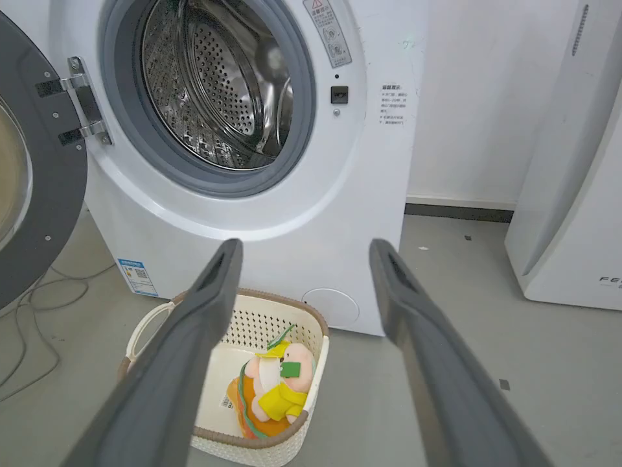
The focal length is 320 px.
- Determine whether point (13, 50) or point (468, 292) is closer to the camera.
= point (13, 50)
- Determine whether point (221, 68) or point (391, 167) is closer to the camera.
= point (391, 167)
- Determine whether point (290, 39) or point (146, 34) is closer to the camera.
= point (290, 39)
- Depth of point (143, 133) from the viewer? Report lengths in mm. No need to be exact.
= 526
